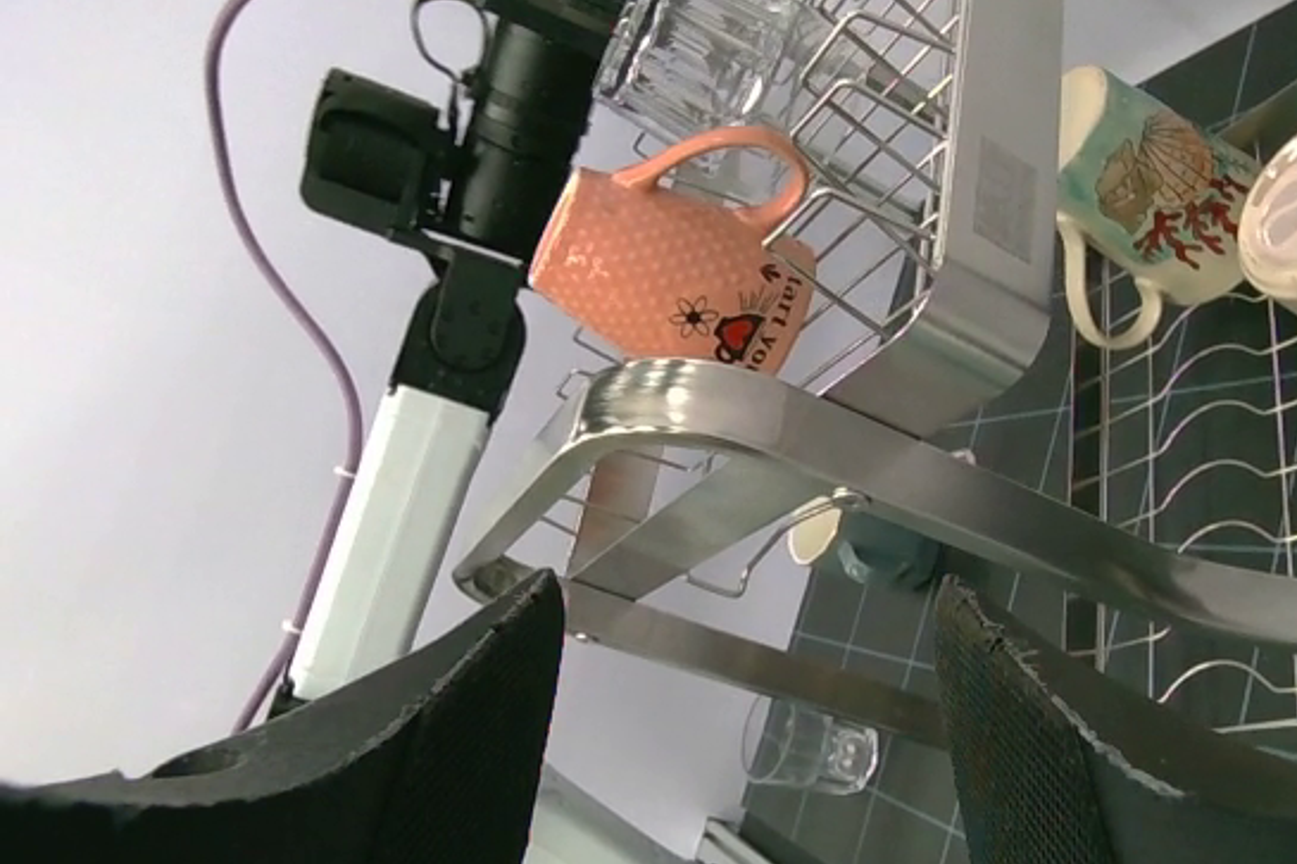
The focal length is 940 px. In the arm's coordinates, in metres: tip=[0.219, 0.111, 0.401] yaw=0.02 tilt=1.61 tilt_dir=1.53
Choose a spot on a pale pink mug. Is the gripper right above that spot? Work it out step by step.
Pale pink mug: at (674, 277)
Going straight down, the gripper lands: right of the image
Gap right in the image: about -0.067 m
Gap up in the image: about 0.174 m
Image right, in the arm's axes = (cos(yaw), sin(yaw)) = (cos(0.02), sin(0.02)) = (1.000, 0.020)
Image up, in the arm's axes = (-sin(yaw), cos(yaw)) = (-0.020, 1.000)
Move = gap right * image right + gap up * image up = -0.067 * (1.000, 0.020) + 0.174 * (-0.020, 1.000) = (-0.070, 0.173) m
Target = tip + move = (0.219, 0.111) + (-0.070, 0.173) = (0.149, 0.284) m
Distance to move = sqrt((-0.070)^2 + 0.173^2) = 0.187 m
Lined up (within 0.02 m)? 0.187 >= 0.02, so no
